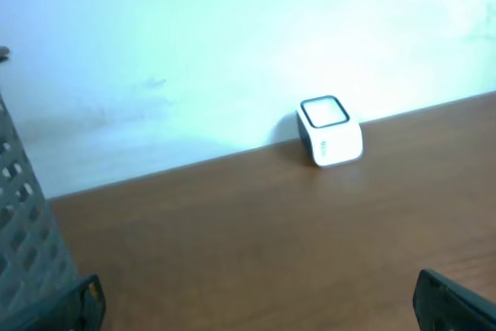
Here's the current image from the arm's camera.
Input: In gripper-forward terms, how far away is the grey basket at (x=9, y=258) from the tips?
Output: 0.121 m
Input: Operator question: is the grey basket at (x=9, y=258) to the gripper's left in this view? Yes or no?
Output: yes
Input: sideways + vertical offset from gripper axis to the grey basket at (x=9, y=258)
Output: left 0.196 m and down 0.092 m
